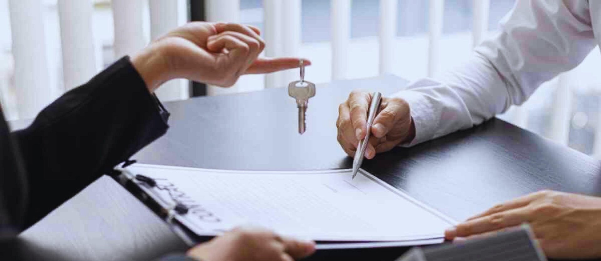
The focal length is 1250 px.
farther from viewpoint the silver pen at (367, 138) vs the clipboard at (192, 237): The silver pen
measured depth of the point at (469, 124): 1.53 meters
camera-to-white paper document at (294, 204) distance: 1.24 meters
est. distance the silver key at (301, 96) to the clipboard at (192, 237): 0.28 meters
